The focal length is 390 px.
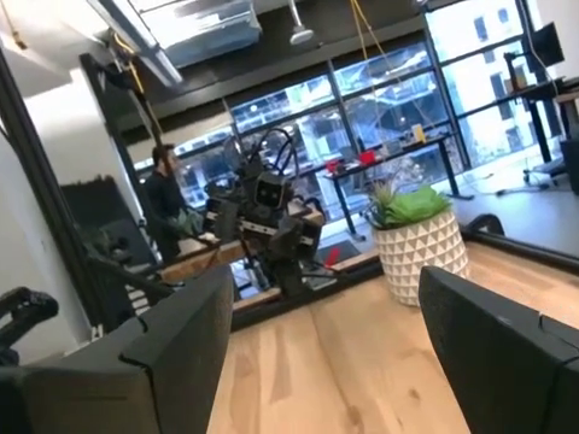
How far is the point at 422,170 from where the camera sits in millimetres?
4467

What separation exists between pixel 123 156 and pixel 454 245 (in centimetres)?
234.3

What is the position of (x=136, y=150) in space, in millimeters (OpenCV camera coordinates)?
(-1084, -476, 2819)

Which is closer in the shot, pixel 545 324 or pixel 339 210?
pixel 545 324

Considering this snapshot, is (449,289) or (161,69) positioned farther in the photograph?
(161,69)

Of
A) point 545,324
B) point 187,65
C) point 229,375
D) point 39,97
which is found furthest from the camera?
point 187,65

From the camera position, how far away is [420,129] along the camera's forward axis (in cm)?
439.7

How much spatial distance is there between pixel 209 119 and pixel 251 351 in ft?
12.217

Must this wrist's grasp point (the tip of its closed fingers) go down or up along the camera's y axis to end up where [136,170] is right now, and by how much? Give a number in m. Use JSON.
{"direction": "up", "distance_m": 0.315}

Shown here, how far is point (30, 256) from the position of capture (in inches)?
135.26

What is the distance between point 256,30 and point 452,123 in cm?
238.1

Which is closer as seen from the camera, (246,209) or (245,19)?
(246,209)

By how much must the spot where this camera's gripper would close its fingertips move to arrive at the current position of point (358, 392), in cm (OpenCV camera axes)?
(6.5, 18.1, 33.4)

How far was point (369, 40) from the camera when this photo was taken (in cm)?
420.7

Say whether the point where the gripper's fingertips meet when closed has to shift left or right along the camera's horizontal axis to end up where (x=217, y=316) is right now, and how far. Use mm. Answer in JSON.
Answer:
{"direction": "left", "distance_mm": 30}

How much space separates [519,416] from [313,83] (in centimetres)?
441.9

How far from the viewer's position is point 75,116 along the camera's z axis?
3.347 meters

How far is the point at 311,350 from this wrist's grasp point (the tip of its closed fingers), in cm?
50.6

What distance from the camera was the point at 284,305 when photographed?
0.771 meters

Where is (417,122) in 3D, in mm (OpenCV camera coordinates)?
(1449, -1067, 4388)

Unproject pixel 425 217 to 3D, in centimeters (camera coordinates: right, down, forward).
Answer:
(19.8, 0.1, 56.7)

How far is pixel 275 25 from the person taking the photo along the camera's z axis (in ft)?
13.377

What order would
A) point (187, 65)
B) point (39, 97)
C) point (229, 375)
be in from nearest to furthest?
point (229, 375) → point (39, 97) → point (187, 65)

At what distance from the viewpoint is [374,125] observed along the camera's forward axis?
435.2 centimetres

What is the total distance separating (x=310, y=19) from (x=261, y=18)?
20.43 inches

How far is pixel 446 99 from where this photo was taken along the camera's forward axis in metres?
4.365

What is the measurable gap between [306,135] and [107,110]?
7.921 feet
